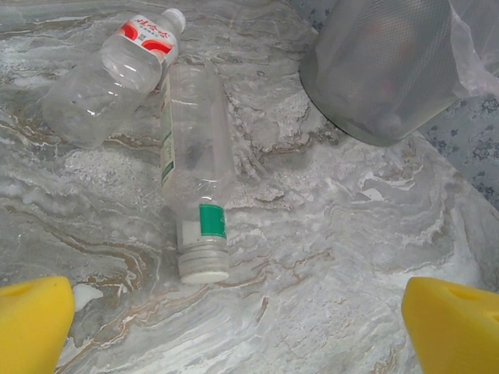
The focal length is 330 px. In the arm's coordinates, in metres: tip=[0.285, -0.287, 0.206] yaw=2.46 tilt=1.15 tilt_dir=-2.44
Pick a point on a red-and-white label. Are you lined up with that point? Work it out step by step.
Red-and-white label: pixel (147, 39)
Where the gripper would land, going straight down: below the picture
Gap right in the picture ≈ -0.053 m
Gap up in the picture ≈ 0.287 m
Picture right, in the arm's axes = (cos(yaw), sin(yaw)) = (cos(2.46), sin(2.46)) = (-0.777, 0.630)
Picture up, in the arm's axes = (-sin(yaw), cos(yaw)) = (-0.630, -0.777)
Move = gap right × picture right + gap up × picture up = -0.053 × (-0.777, 0.630) + 0.287 × (-0.630, -0.777) = (-0.140, -0.256) m
New position = tip + move = (0.285, -0.287) + (-0.140, -0.256) = (0.145, -0.543) m
Length of the move = √((-0.140)² + (-0.256)²) = 0.292 m
Lined up (within 0.02 m)? 0.292 ≥ 0.02, so no
